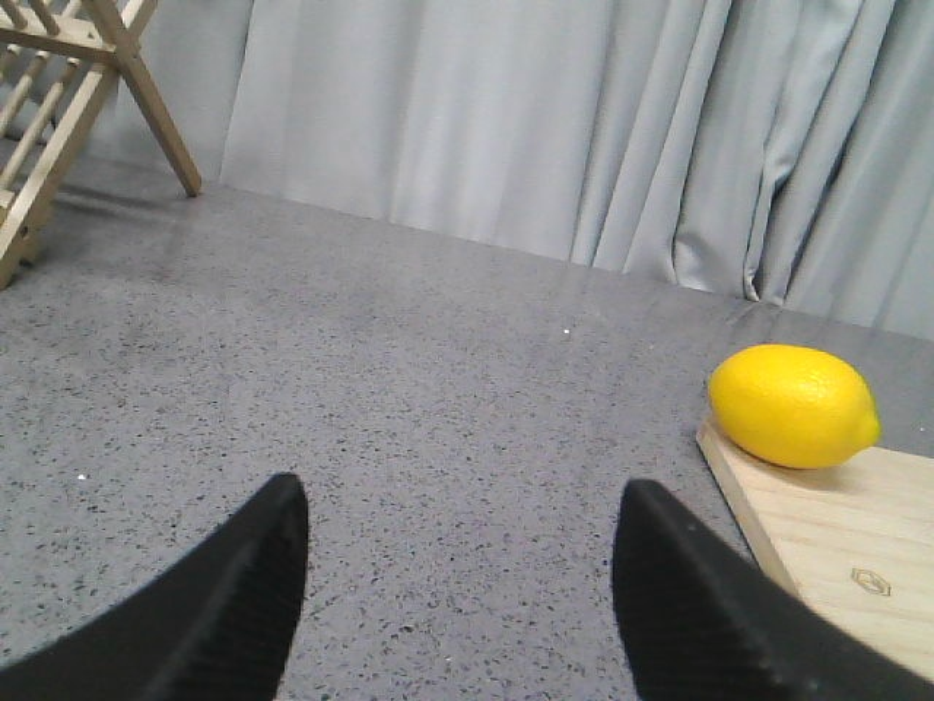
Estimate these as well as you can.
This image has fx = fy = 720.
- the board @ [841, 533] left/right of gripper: Right
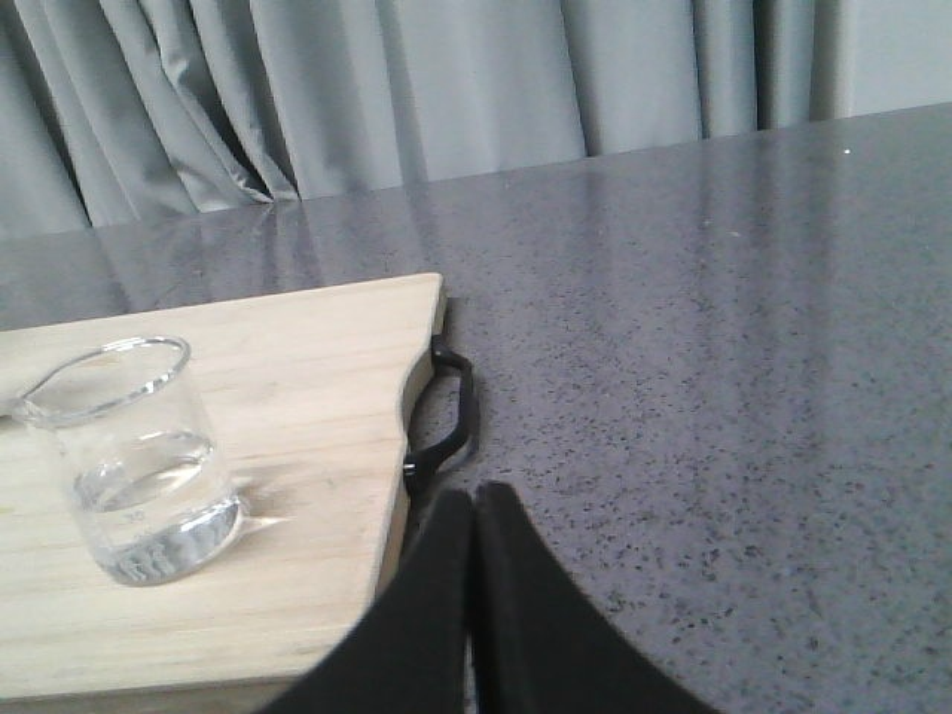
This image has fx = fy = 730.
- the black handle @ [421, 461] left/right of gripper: Left
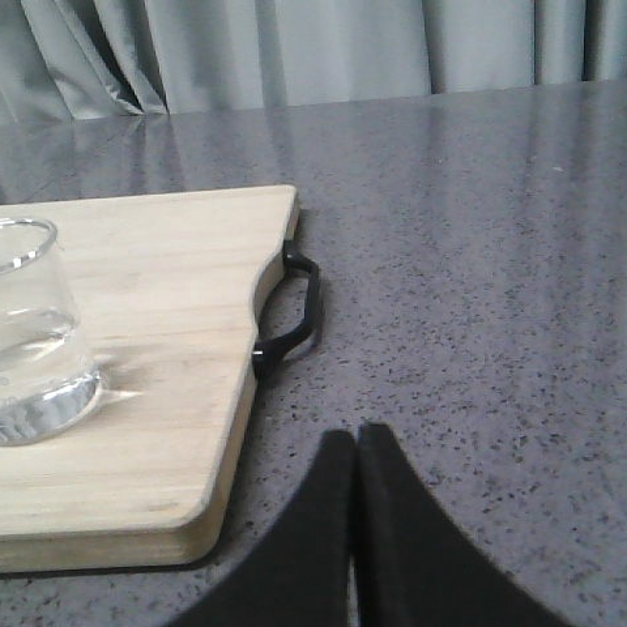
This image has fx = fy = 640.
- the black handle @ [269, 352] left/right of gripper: Left
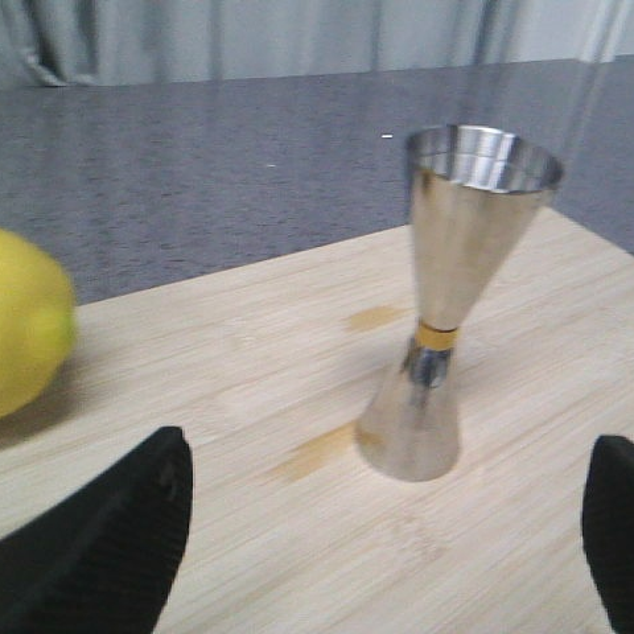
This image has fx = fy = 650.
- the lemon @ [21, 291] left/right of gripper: Left
